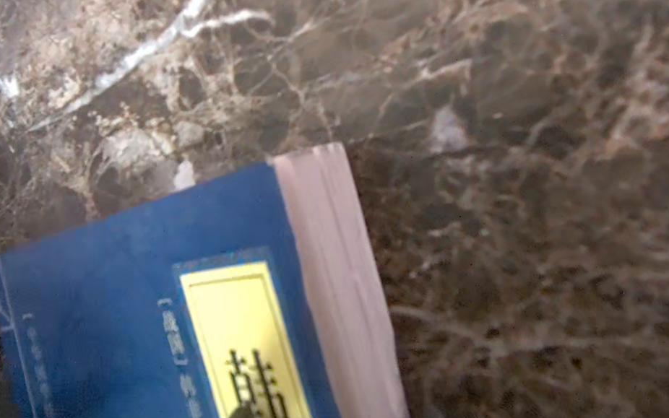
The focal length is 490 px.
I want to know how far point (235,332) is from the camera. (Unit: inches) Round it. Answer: 4 inches
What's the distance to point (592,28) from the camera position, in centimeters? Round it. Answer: 8 centimeters
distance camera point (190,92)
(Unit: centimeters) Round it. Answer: 12 centimeters
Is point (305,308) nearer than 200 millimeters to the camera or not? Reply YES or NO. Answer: YES
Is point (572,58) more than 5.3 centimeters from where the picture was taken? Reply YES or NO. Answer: YES
